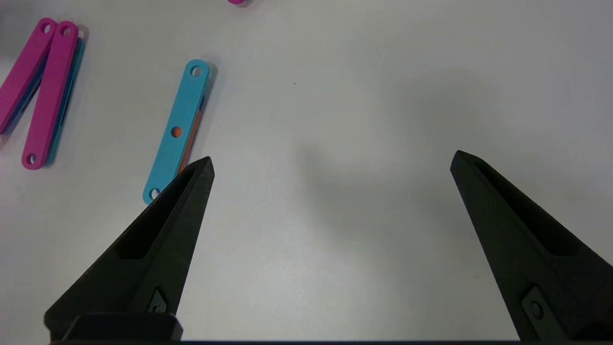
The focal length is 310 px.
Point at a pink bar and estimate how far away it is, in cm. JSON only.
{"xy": [39, 139], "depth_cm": 25.5}
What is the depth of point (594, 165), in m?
0.207
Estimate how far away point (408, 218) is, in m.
0.219
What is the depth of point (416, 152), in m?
0.224
